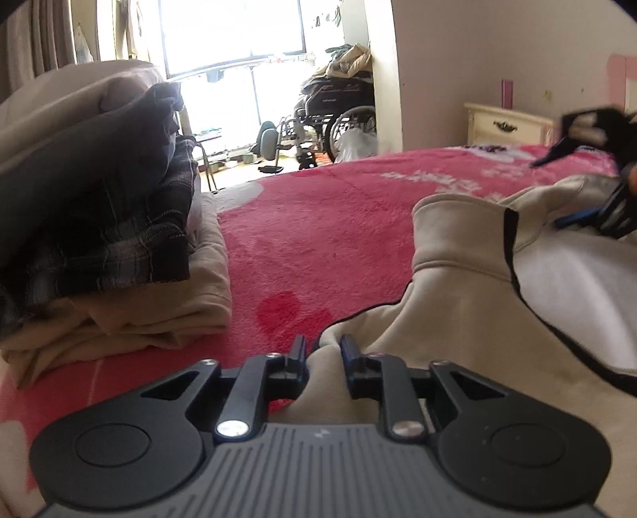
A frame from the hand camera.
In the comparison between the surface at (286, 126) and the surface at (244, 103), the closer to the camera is the surface at (286, 126).
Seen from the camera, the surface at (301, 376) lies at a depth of 9.7 centimeters.
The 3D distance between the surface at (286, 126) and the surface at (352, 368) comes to 205.8 centimeters.
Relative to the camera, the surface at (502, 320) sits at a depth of 15.1 centimeters.
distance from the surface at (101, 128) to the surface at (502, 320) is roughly 27.0 centimeters
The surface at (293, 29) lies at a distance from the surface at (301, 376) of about 337.2 centimeters.
